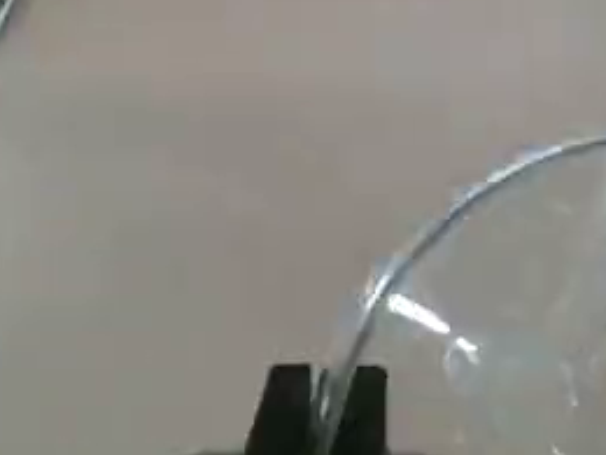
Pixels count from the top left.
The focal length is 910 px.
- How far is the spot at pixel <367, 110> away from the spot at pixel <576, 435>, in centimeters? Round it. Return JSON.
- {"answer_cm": 19}
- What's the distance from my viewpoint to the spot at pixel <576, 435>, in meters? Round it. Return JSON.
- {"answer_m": 0.25}
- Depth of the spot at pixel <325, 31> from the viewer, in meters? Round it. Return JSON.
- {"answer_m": 0.40}
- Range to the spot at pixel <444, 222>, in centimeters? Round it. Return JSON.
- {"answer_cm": 27}
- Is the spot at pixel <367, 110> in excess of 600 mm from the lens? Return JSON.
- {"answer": false}
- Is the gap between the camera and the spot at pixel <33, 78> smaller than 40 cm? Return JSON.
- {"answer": false}
